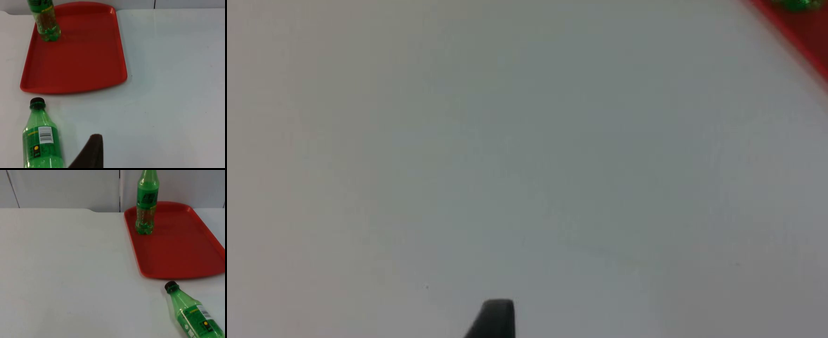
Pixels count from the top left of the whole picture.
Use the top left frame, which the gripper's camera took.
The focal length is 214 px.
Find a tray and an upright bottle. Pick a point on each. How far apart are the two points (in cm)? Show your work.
Tray: pixel (81, 59), depth ≈ 57.8 cm
Upright bottle: pixel (45, 19), depth ≈ 58.7 cm
Gap in the image plane ≈ 14.7 cm
Depth gap = 58.7 − 57.8 = 0.9 cm
Straight-line distance = √(gap in the image plane² + depth gap²) = √(14.7² + 0.9²) = 14.7 cm
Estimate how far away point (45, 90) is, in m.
0.496
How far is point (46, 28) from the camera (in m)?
0.610
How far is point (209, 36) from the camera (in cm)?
61.8
